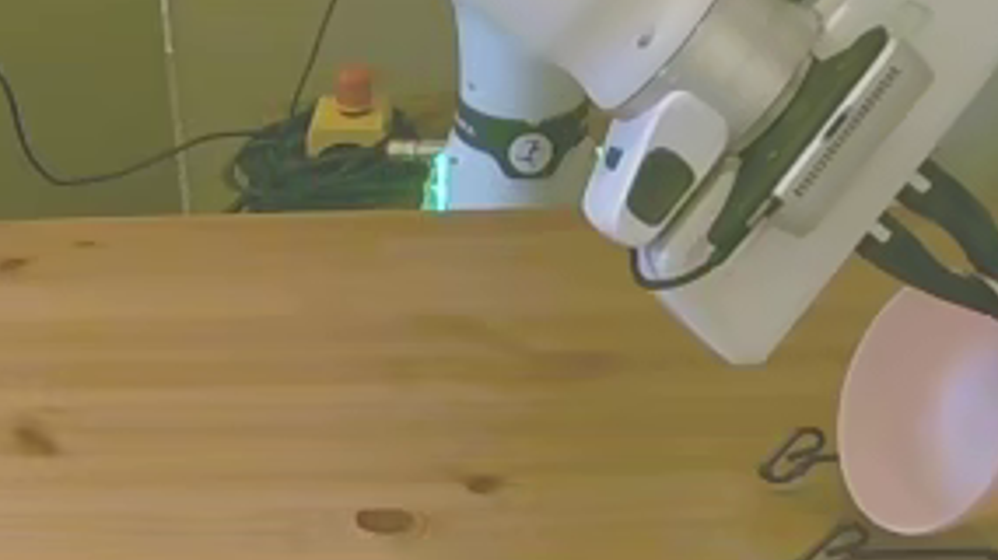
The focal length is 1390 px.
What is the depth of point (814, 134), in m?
0.60
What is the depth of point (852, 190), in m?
0.60
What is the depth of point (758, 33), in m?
0.56
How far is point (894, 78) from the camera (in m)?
0.59
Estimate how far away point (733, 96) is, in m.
0.57
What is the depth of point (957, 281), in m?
0.62
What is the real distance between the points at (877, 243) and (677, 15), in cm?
14.5
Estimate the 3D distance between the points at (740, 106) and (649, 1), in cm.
5.8
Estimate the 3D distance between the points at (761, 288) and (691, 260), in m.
0.03
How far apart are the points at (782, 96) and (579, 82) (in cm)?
8.4
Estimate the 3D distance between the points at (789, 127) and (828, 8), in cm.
5.6
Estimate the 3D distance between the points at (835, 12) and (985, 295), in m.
0.15
